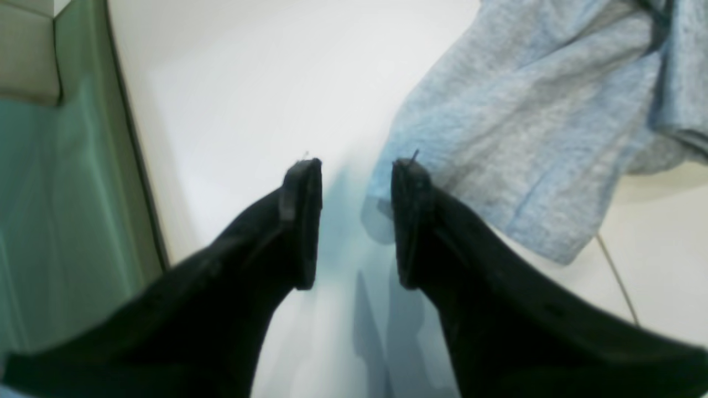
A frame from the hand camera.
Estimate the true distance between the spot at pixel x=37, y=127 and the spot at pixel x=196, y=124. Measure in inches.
About 7.9in apart.
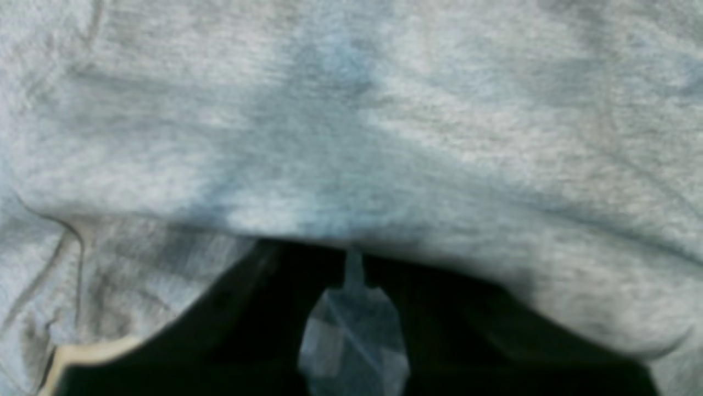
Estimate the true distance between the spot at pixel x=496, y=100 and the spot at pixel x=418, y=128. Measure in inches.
About 1.2in apart.
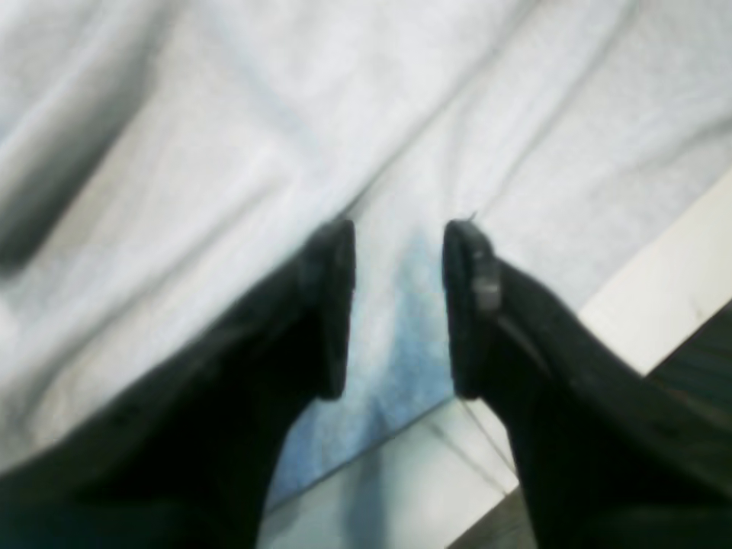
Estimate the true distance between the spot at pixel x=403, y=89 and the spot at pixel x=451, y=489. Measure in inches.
About 7.1in apart.
